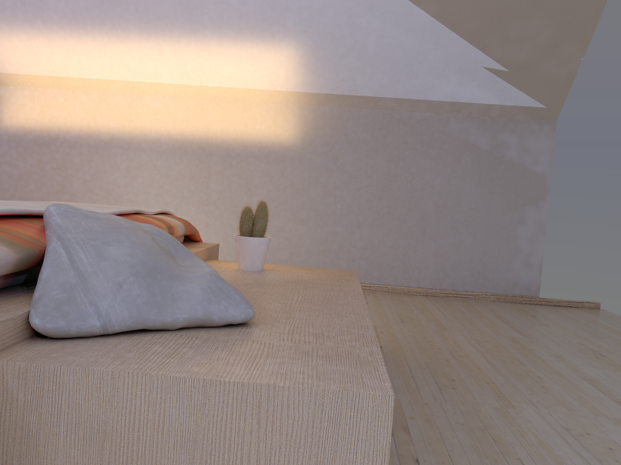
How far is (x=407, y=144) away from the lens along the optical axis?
143 inches

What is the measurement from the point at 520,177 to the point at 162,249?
2.96 meters

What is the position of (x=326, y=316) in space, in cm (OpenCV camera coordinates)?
(4, 21, 133)

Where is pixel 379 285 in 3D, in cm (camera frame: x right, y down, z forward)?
(48, 36, 369)

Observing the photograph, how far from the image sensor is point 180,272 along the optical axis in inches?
47.3

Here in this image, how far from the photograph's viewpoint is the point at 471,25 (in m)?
3.17

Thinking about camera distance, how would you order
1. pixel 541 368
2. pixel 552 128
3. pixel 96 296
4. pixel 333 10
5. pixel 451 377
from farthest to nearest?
1. pixel 552 128
2. pixel 333 10
3. pixel 541 368
4. pixel 451 377
5. pixel 96 296

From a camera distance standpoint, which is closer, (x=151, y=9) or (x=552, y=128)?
(x=151, y=9)

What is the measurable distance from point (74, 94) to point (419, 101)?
7.76ft

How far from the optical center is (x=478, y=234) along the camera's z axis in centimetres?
365

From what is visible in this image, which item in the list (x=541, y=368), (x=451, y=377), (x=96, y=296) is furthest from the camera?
(x=541, y=368)

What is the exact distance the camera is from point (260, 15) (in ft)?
10.6

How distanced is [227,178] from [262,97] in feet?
1.96

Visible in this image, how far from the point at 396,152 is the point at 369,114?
31 centimetres

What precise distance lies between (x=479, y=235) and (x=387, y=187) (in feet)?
2.31

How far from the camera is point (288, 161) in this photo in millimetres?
3684

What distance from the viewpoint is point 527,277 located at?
3.65m

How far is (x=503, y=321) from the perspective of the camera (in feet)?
9.83

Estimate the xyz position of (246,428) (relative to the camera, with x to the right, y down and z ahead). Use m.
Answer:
(-0.10, 0.30, 0.83)

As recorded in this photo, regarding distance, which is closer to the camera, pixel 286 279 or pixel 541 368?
pixel 286 279

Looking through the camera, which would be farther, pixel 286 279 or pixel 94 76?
pixel 94 76

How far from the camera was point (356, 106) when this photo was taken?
3.63 meters

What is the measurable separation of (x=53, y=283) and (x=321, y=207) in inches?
108
